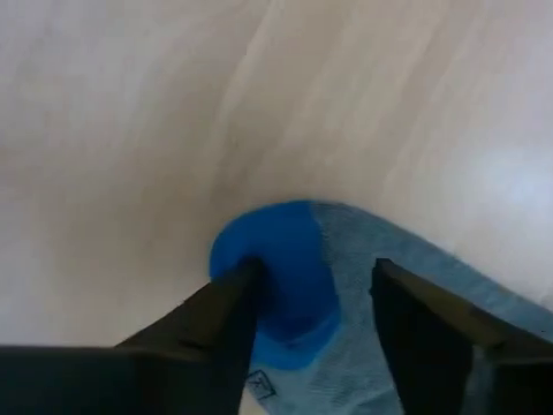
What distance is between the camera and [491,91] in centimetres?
12.6

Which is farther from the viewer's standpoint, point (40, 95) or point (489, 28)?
point (489, 28)

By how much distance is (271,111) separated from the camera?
0.11 metres

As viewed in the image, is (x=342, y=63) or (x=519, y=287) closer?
(x=342, y=63)

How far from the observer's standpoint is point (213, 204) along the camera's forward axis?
11.3 centimetres

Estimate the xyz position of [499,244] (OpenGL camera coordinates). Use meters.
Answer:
(0.083, -0.014, -0.140)

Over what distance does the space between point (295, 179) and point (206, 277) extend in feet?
0.14

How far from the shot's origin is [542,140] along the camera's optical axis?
134 millimetres

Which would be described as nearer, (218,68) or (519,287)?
(218,68)

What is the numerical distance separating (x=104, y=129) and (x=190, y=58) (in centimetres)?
3.1

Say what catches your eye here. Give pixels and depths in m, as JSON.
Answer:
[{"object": "grey sock", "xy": [358, 287], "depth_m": 0.121}]

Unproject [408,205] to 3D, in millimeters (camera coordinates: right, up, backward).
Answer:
(45, 1, -128)

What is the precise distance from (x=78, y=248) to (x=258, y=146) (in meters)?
0.06

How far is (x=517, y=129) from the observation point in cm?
13.1

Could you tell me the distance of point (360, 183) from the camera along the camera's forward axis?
122 millimetres

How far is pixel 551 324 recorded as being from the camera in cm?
14.4

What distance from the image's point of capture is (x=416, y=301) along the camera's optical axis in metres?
0.07

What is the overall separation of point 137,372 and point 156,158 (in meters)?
0.08
